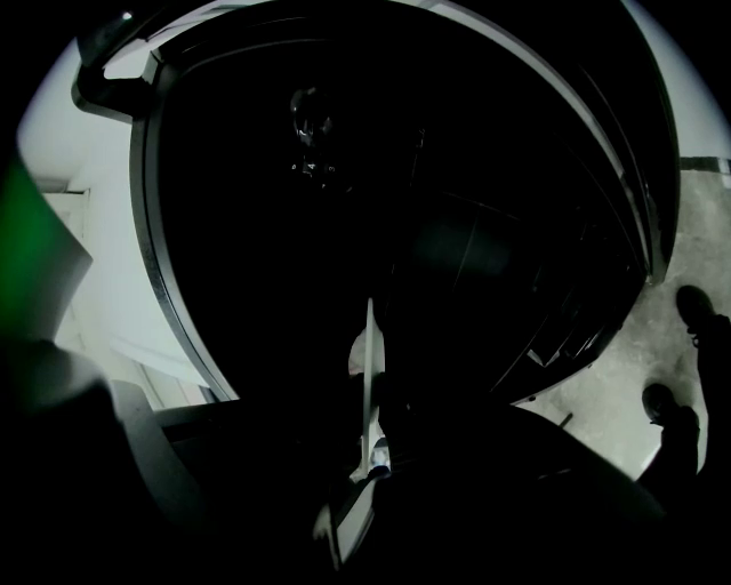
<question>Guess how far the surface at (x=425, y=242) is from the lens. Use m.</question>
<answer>0.368m</answer>
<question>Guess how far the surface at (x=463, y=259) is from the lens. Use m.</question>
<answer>0.370m</answer>
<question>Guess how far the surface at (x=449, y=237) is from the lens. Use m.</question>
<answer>0.357m</answer>
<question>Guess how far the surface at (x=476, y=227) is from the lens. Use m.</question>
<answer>0.342m</answer>
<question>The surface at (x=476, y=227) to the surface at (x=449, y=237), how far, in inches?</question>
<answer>2.7in</answer>
